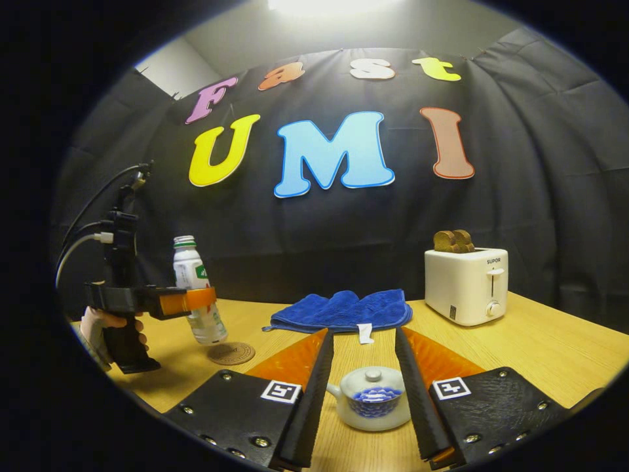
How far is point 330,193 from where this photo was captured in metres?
0.612

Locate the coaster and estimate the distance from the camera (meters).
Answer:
(230, 353), 0.292 meters

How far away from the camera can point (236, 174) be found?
0.693 meters

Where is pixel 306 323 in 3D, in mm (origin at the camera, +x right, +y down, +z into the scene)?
(-23, 201, 394)

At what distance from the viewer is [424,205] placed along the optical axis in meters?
0.558

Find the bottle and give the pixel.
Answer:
[190, 269]

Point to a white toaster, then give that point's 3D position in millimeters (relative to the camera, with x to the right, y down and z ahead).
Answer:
[468,285], at (263, 99, 282)

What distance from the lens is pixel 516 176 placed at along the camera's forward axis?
16.89 inches

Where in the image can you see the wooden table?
[559,354]

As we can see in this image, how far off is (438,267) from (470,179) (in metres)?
0.410

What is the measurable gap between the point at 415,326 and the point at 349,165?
53.2cm

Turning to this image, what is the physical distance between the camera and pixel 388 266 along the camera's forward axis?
0.570 meters

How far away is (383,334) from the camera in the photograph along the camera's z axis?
0.338 m

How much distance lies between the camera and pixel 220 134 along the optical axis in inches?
28.84

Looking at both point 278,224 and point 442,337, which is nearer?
point 442,337

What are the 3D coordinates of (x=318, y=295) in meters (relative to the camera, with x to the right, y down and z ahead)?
(0.008, 0.204, 0.613)

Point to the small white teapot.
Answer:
(371,401)

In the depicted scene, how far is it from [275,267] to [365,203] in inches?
13.88

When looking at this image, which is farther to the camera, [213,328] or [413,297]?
[413,297]

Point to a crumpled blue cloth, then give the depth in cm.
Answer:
(342, 309), 42.4 cm

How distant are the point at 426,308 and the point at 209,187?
0.848 metres

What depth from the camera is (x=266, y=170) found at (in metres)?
0.666

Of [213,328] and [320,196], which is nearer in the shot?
[213,328]
